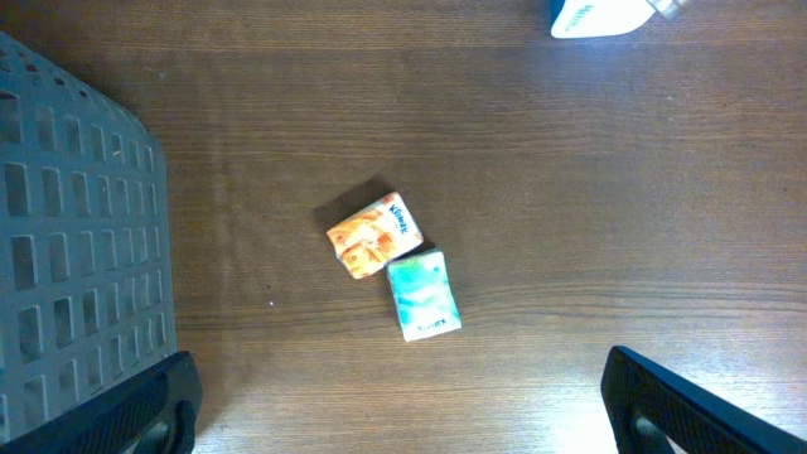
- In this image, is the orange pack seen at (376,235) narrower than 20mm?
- Nope
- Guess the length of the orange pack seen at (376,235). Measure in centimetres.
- ~7.5cm
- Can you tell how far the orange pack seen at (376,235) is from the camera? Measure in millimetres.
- ~374mm
